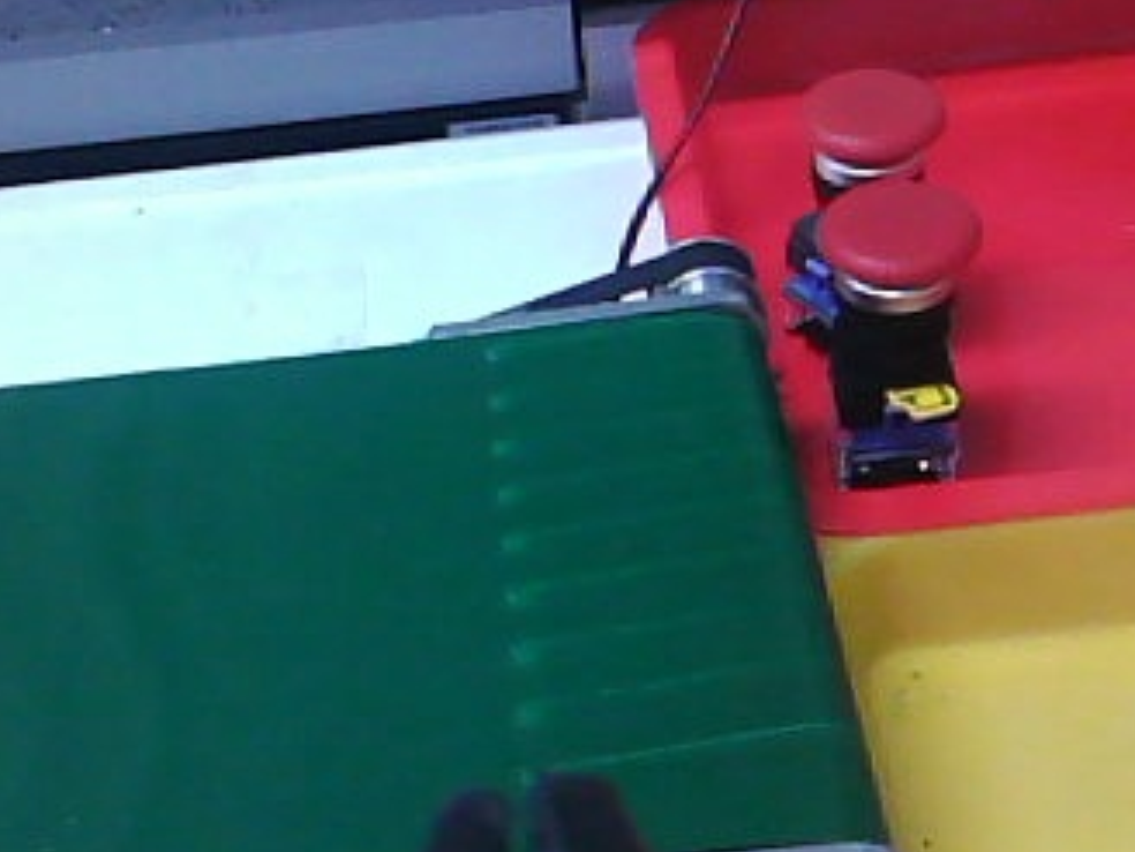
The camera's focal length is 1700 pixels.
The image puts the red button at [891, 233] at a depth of 399 millimeters.
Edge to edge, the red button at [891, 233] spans 37 millimeters.
